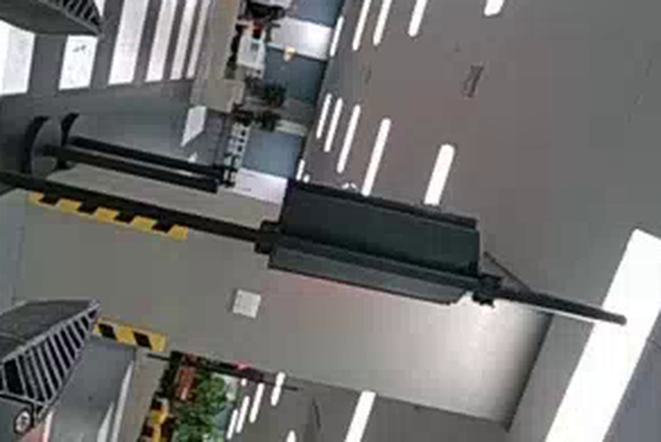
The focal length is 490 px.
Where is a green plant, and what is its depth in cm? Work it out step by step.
Location: (209, 402)
Edge pixels: (182, 407), (223, 410)
Apparent size = sqrt((223 - 182)^2 + (410 - 407)^2) = 41 px
Real size ≈ 72.7 cm
Depth = focal length * real size / apparent size = 490 * 72.7 / 41 = 868.9 cm
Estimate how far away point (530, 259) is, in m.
2.739
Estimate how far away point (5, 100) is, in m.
1.885
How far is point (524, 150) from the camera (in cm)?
306.6
